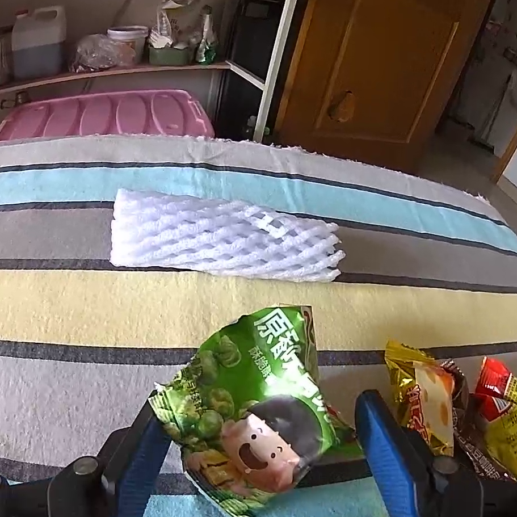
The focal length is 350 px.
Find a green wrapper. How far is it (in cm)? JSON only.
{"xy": [250, 421], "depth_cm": 10.0}
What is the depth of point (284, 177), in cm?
24.8
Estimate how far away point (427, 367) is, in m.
0.13
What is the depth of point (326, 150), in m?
1.16
